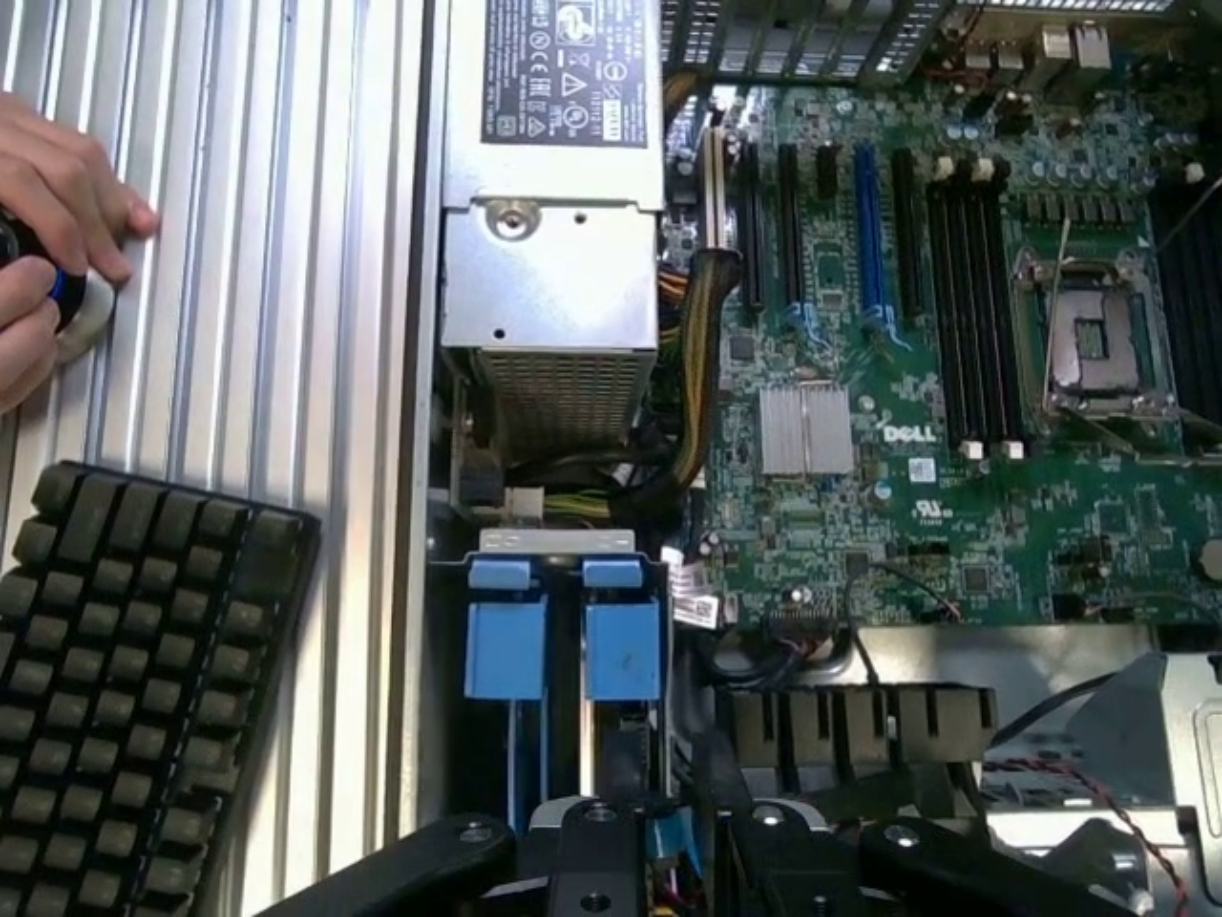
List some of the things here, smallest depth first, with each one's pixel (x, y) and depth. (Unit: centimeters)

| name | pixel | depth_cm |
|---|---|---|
| silver power supply | [552, 191] | 22.1 |
| black keyboard | [146, 625] | 32.0 |
| green motherboard | [831, 459] | 35.2 |
| silver heatsink | [804, 430] | 35.5 |

